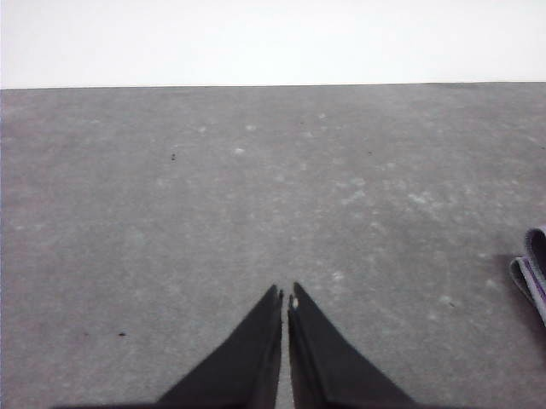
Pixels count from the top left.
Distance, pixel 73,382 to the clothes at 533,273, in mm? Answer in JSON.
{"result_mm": 302}
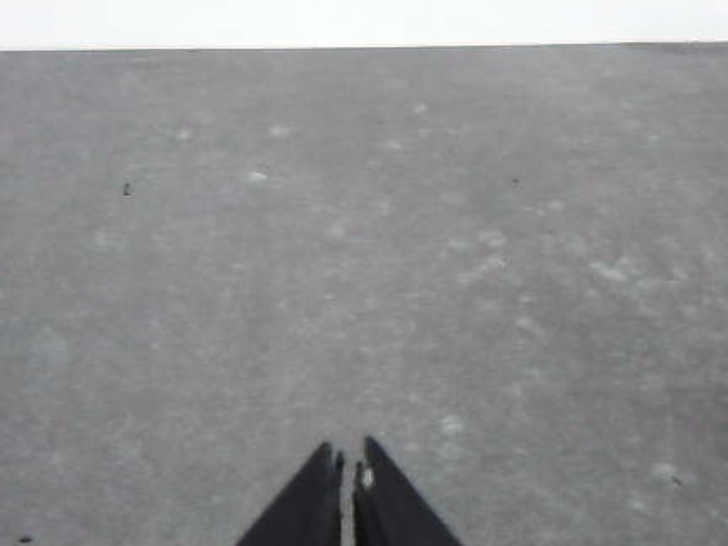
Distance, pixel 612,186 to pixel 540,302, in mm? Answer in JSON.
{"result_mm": 146}
